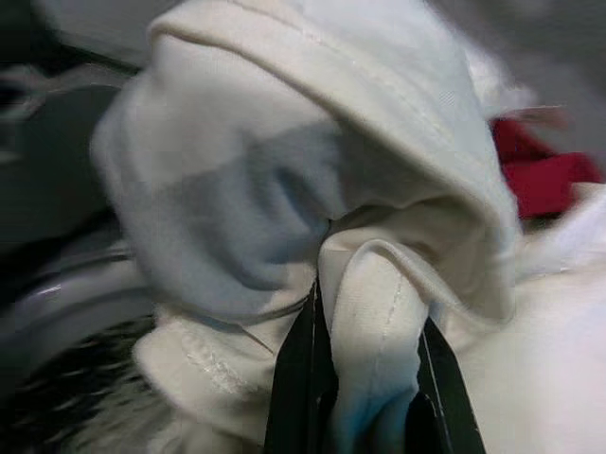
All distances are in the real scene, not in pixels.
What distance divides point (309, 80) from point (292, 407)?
5.4cm

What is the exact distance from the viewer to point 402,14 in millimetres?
81

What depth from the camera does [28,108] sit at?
214 mm

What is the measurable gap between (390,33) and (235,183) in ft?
0.14

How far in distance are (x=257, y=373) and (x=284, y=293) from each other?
0.069 ft

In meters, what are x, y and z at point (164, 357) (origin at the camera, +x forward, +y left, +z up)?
(0.099, 0.037, -0.034)

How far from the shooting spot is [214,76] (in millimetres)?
64

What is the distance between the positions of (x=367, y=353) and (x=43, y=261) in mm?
323

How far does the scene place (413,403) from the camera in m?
0.07

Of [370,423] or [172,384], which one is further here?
[172,384]

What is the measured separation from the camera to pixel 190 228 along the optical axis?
0.260ft

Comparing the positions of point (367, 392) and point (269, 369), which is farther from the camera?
point (269, 369)

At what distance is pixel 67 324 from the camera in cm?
32.5

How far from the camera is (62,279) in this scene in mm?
317

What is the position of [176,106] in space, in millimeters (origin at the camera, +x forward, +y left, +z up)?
(69, 23, 21)

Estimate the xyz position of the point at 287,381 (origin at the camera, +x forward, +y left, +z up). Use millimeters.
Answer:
(67, 3, -27)

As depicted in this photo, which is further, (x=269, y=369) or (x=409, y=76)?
(x=269, y=369)

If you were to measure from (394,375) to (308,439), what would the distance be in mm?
17

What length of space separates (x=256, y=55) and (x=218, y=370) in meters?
0.07

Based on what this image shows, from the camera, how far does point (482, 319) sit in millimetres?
90

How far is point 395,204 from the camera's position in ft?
0.25
